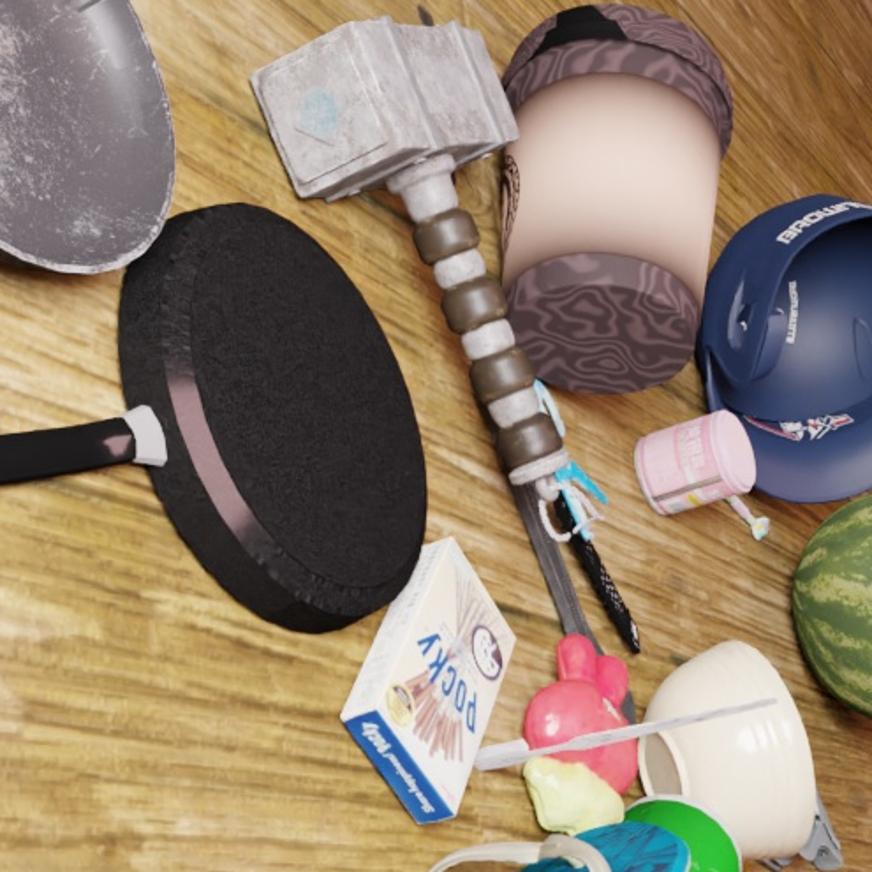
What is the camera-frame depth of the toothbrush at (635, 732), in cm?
90.1
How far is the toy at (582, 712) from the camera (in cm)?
100.0
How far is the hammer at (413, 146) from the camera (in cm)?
97.5
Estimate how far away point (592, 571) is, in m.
1.11
